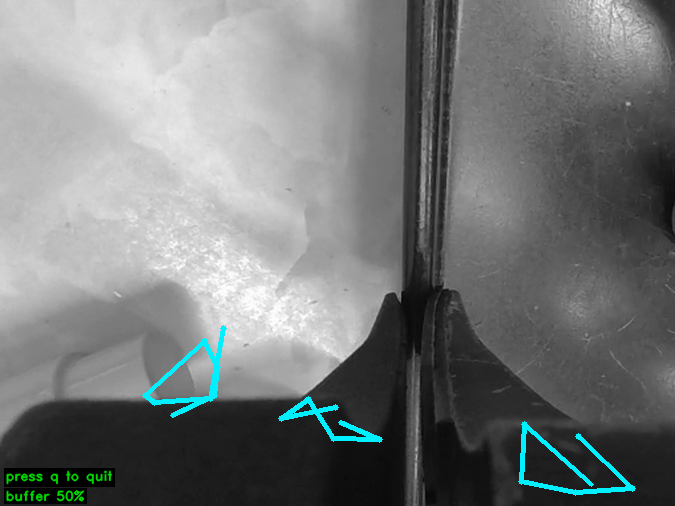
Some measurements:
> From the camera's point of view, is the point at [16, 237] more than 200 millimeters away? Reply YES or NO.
NO
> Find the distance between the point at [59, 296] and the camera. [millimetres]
160 millimeters
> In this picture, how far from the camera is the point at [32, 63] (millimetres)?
135 millimeters
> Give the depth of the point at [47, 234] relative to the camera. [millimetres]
153 millimeters
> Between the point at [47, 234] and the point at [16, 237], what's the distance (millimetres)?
7 millimeters
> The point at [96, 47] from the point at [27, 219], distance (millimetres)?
46 millimeters
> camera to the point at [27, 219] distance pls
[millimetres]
151 millimeters
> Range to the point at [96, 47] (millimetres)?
135 millimeters
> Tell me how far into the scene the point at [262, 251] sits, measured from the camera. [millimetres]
159 millimeters
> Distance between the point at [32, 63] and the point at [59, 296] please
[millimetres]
59 millimeters
